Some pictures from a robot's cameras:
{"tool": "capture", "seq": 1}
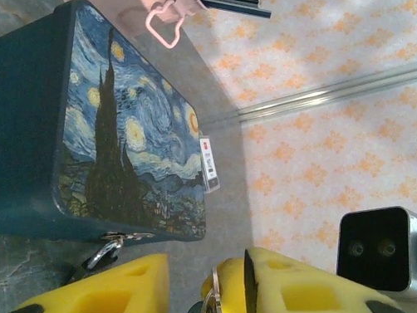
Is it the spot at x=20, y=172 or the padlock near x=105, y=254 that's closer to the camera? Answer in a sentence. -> Comparing the spot at x=20, y=172 and the padlock near x=105, y=254, the smaller distance from the camera belongs to the spot at x=20, y=172.
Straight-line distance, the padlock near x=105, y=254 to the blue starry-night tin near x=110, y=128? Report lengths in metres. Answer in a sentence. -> Taking depth into account, the padlock near x=105, y=254 and the blue starry-night tin near x=110, y=128 are 0.087 m apart.
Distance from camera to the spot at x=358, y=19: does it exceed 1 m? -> No
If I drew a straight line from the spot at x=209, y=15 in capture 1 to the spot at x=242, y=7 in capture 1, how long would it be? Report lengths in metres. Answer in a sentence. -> A string stretched from the spot at x=209, y=15 in capture 1 to the spot at x=242, y=7 in capture 1 would measure 0.328 m.
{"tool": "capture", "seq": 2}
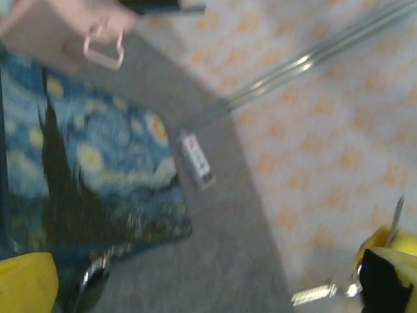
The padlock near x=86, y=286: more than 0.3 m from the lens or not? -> No
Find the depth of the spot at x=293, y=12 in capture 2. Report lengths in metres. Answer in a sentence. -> The spot at x=293, y=12 in capture 2 has a depth from the camera of 0.680 m.
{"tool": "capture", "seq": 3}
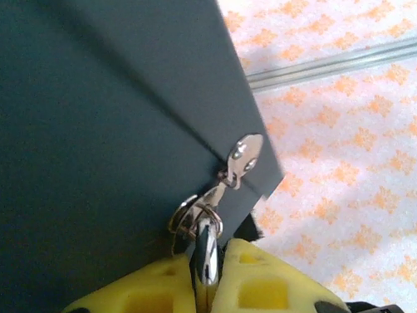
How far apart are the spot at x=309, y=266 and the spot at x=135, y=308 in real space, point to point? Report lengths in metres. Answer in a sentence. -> The real-world distance between the spot at x=309, y=266 and the spot at x=135, y=308 is approximately 0.674 m.
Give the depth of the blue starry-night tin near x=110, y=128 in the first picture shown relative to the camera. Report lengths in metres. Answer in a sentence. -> From where the picture was taken, the blue starry-night tin near x=110, y=128 in the first picture shown is about 0.187 m away.
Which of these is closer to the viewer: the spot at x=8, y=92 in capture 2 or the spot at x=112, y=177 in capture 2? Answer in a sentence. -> Out of the spot at x=8, y=92 in capture 2 and the spot at x=112, y=177 in capture 2, closest to the camera is the spot at x=8, y=92 in capture 2.
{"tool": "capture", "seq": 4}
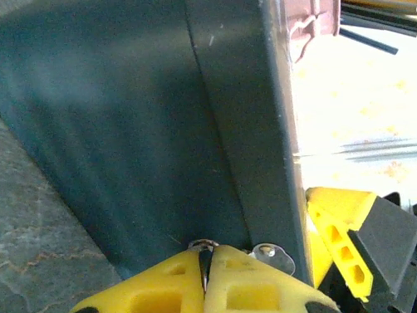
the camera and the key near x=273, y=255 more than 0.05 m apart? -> Yes
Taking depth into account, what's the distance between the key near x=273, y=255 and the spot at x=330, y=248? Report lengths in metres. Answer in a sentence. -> The key near x=273, y=255 and the spot at x=330, y=248 sit about 0.101 m from each other.
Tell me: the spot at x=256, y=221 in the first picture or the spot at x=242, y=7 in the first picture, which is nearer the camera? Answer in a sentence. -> Measured from the camera, the closer of the spot at x=256, y=221 in the first picture and the spot at x=242, y=7 in the first picture is the spot at x=242, y=7 in the first picture.
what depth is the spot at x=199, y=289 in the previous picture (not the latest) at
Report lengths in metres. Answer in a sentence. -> The camera sees the spot at x=199, y=289 in the previous picture (not the latest) at a depth of 0.068 m.
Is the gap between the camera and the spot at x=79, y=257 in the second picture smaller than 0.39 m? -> Yes
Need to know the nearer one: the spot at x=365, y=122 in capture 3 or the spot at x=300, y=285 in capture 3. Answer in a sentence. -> Of the spot at x=300, y=285 in capture 3 and the spot at x=365, y=122 in capture 3, the one nearer the lens is the spot at x=300, y=285 in capture 3.
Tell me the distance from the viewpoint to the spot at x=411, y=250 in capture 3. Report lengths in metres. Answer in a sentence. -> In camera coordinates, the spot at x=411, y=250 in capture 3 has a depth of 0.655 m.
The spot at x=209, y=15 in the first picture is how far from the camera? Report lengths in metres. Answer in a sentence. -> The spot at x=209, y=15 in the first picture appears at a camera distance of 0.599 m.
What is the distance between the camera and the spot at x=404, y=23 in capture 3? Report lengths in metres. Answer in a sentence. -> From the lens, the spot at x=404, y=23 in capture 3 is about 0.715 m away.
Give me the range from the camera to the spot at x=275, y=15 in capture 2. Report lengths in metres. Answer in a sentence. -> The spot at x=275, y=15 in capture 2 appears at a camera distance of 0.674 m.
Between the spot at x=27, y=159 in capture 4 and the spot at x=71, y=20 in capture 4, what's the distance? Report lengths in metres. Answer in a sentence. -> The spot at x=71, y=20 in capture 4 lies at a distance from the spot at x=27, y=159 in capture 4 of about 0.045 m.
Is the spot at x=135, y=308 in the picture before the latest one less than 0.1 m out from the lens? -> Yes
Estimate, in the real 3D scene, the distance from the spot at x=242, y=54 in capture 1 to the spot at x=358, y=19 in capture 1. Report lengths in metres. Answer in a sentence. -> As the crow flies, the spot at x=242, y=54 in capture 1 to the spot at x=358, y=19 in capture 1 is 0.238 m.
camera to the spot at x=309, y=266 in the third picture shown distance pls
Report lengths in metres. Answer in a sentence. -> The distance between the lens and the spot at x=309, y=266 in the third picture shown is 0.678 m.
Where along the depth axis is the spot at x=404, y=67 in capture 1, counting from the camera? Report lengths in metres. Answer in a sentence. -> The estimated depth of the spot at x=404, y=67 in capture 1 from the camera is 0.757 m.
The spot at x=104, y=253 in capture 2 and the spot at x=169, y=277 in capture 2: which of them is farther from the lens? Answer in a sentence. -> Ranking the spot at x=104, y=253 in capture 2 and the spot at x=169, y=277 in capture 2 by depth, the farther comes out as the spot at x=169, y=277 in capture 2.
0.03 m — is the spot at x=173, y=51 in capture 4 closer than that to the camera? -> No
